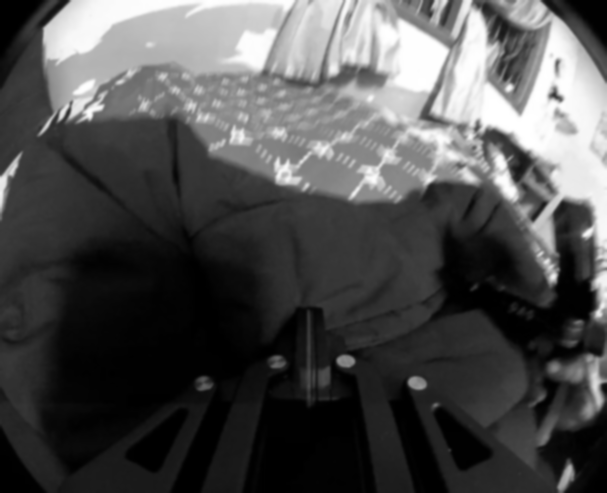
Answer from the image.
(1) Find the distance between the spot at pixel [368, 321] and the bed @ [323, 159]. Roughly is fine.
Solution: ~20 cm
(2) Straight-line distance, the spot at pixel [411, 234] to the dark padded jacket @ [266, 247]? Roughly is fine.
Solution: ~12 cm
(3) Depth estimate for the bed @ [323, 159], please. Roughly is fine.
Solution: ~26 cm
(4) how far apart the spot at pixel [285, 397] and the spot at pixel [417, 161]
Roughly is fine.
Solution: ~35 cm
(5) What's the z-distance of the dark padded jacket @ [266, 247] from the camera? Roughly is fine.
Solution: ~11 cm
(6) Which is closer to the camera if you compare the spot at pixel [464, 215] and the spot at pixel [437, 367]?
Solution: the spot at pixel [437, 367]
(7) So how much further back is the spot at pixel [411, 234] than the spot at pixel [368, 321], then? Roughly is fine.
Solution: ~4 cm
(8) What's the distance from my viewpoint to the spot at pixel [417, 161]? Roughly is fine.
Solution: ~30 cm
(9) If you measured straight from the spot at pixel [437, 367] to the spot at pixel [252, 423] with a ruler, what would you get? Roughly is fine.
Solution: ~12 cm
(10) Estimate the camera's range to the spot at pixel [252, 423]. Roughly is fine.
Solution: ~5 cm
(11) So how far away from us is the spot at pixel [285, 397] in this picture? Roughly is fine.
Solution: ~7 cm
